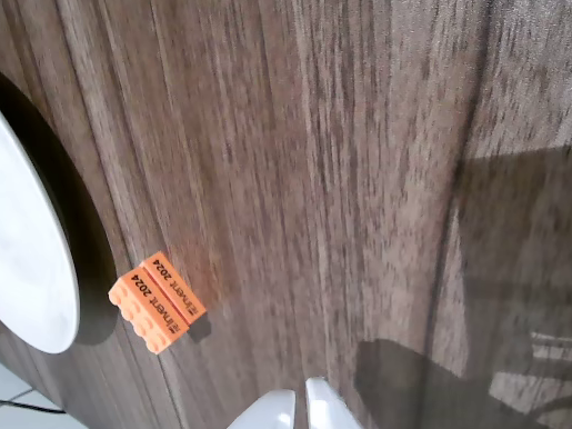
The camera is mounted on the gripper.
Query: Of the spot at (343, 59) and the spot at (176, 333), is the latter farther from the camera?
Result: yes
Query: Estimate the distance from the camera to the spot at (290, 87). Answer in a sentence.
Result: It's about 11.0 centimetres away.
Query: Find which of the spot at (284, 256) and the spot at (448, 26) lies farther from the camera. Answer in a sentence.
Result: The spot at (284, 256) is further away.
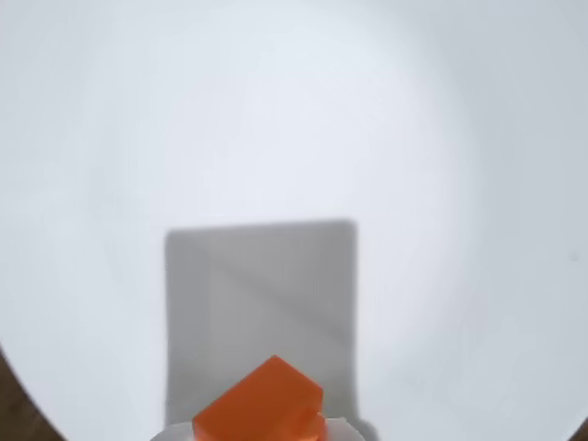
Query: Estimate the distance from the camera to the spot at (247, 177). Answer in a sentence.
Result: It's about 15.6 centimetres away.
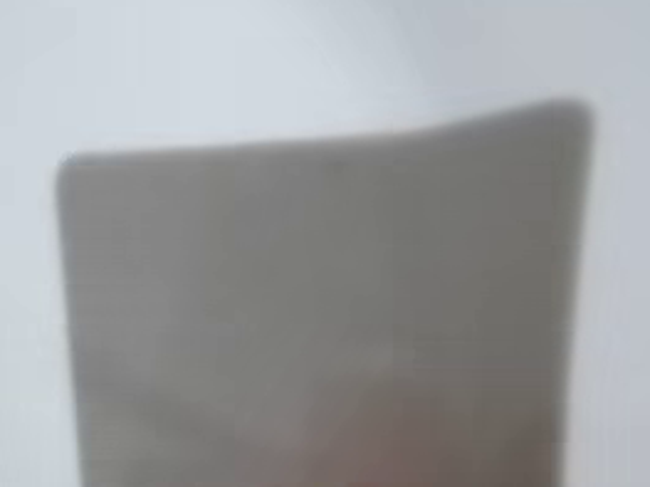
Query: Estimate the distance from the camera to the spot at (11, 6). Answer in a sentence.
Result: It's about 11.3 centimetres away.
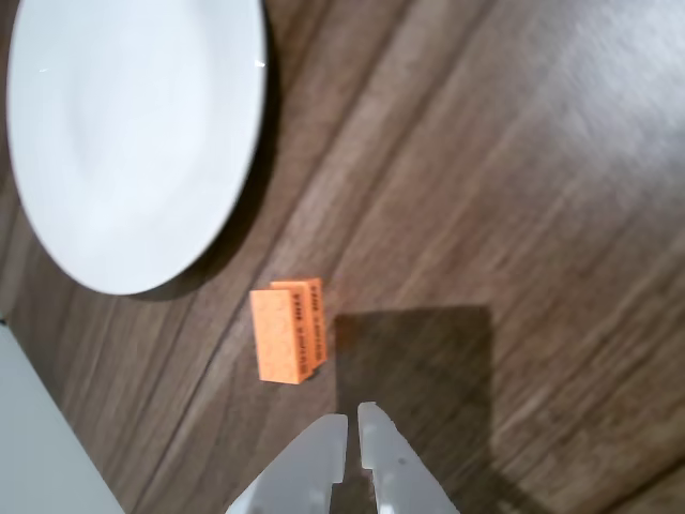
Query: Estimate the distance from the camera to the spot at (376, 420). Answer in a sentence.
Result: It's about 9.2 centimetres away.
